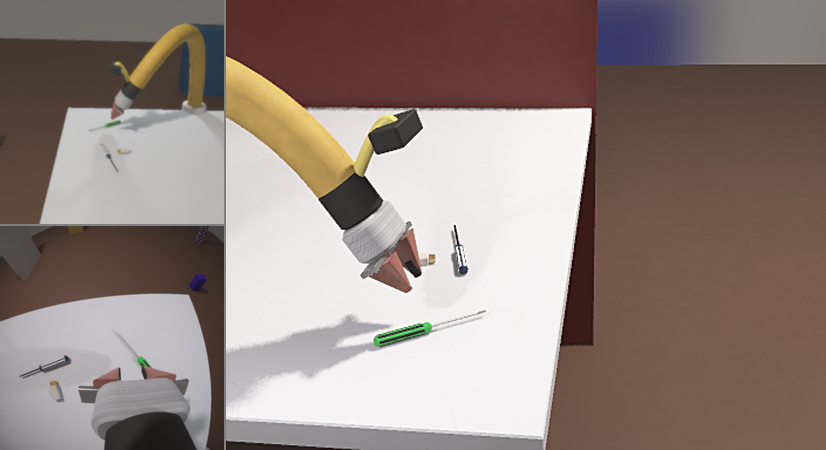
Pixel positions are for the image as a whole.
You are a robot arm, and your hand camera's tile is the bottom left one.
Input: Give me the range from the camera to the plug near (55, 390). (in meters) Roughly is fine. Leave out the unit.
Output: 0.19
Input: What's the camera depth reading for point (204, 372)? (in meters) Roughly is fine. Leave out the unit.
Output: 0.18
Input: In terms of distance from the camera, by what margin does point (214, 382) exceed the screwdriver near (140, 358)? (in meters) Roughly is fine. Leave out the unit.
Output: 0.51
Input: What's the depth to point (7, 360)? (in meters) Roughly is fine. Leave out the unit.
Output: 0.23
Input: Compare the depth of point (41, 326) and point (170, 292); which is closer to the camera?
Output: point (41, 326)
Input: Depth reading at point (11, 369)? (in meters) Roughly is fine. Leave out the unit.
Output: 0.22
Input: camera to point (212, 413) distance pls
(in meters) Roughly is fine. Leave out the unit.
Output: 0.61
